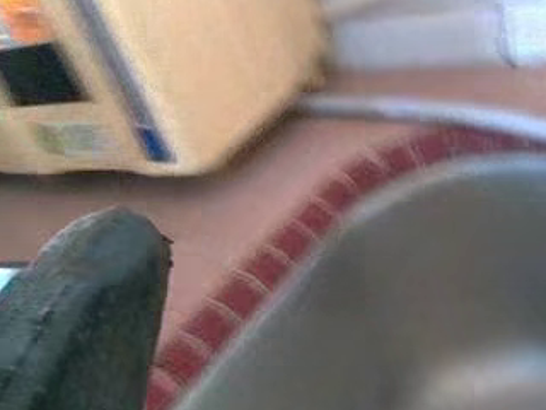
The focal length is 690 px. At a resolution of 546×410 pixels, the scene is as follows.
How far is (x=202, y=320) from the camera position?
0.961 ft

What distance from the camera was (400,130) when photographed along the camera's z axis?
377mm

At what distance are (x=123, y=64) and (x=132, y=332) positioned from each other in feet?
0.871

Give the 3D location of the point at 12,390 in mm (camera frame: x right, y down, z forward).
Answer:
(-23, 16, 64)

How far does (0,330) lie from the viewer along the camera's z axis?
7.0 centimetres

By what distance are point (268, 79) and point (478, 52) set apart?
0.423 ft

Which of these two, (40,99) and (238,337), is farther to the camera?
(40,99)

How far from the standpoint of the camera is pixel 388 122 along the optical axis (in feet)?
1.271

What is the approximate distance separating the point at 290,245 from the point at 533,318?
143mm

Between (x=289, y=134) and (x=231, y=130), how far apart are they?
61mm

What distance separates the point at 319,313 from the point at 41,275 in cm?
25.4

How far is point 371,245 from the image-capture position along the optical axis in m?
0.341

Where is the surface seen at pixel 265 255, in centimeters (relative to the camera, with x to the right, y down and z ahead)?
(-0.4, 2.3, 31.7)

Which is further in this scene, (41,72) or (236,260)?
(41,72)

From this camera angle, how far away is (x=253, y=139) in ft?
1.384

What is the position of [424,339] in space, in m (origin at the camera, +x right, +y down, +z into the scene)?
(0.082, 0.073, 0.370)

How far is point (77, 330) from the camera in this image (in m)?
0.072

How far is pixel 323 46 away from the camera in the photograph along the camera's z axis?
439 mm

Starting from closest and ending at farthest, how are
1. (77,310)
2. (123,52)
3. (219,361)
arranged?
(77,310)
(219,361)
(123,52)

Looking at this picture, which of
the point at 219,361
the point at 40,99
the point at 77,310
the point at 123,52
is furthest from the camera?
the point at 40,99

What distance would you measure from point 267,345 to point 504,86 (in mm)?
198

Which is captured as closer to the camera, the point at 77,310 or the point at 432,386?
the point at 77,310

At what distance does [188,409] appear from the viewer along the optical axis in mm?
272
